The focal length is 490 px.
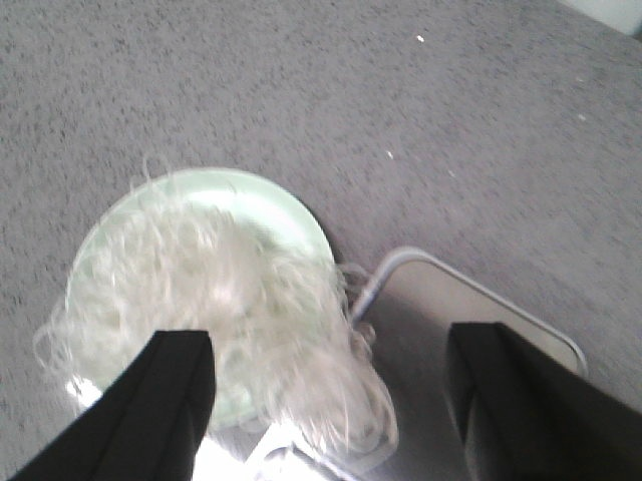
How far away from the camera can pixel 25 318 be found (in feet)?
1.15

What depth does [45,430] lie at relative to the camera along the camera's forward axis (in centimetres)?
32.9

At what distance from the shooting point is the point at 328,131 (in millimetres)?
395

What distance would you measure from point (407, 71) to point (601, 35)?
6.80 inches

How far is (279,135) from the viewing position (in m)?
0.39

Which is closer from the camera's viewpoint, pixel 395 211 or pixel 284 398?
pixel 284 398

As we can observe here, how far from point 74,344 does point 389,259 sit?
0.21 metres

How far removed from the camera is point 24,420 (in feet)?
1.09

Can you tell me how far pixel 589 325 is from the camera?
1.159 feet

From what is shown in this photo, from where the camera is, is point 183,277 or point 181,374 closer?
point 181,374

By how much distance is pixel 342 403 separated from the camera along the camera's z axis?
271 mm

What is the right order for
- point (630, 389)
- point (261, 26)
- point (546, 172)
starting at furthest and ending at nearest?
point (261, 26) → point (546, 172) → point (630, 389)

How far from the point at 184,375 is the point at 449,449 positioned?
0.25 metres

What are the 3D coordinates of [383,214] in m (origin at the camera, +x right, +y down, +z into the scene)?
(0.050, -0.011, 0.373)

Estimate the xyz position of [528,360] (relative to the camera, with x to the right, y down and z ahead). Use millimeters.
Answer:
(37, 23, 89)

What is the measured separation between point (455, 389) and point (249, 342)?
0.20 metres

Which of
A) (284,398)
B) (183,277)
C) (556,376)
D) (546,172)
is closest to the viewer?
(556,376)

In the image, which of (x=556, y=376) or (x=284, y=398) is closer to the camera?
(x=556, y=376)

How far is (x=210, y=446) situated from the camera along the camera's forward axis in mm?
326

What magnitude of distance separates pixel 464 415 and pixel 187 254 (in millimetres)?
251

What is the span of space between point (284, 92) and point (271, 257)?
14.4 cm

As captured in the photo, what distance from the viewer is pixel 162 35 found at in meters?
0.42

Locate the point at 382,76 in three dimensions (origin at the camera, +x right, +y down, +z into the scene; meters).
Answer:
(0.054, -0.127, 0.413)
